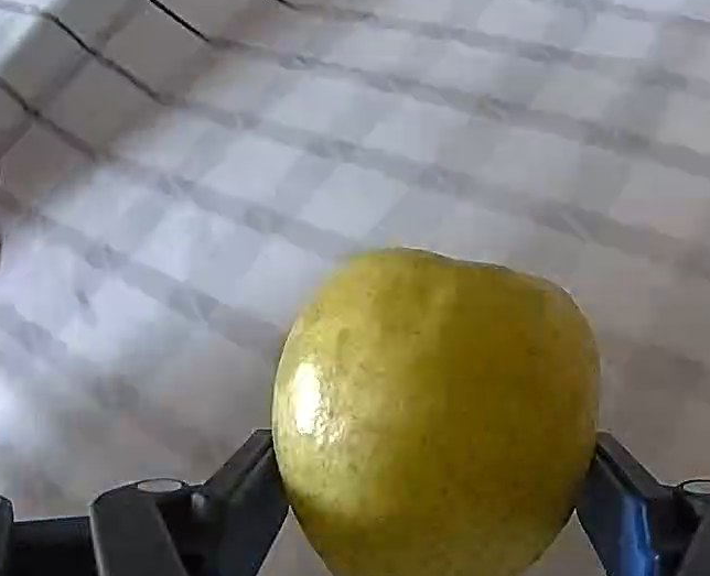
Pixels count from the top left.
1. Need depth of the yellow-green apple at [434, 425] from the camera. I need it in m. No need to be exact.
About 0.10 m.
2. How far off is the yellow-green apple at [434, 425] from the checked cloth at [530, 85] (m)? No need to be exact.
About 0.22 m.
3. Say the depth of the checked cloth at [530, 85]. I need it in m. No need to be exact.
About 0.30 m.
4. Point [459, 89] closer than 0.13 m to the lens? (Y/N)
N.
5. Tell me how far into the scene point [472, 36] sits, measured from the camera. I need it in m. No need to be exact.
About 0.33 m.
